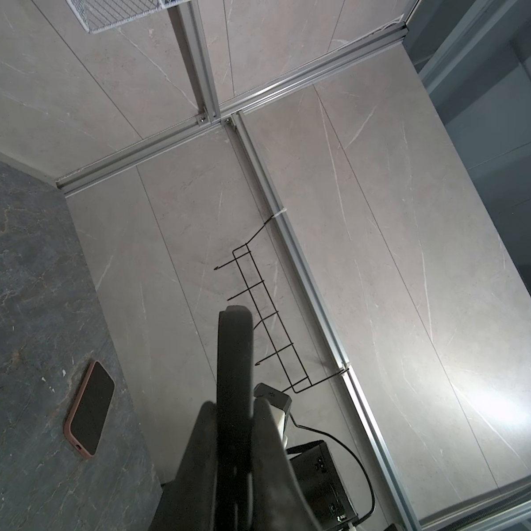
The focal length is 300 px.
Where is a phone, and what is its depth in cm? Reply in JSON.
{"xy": [90, 408], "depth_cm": 51.7}
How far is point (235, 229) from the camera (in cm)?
75.5
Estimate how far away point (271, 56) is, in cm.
66.5
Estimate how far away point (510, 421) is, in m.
0.663
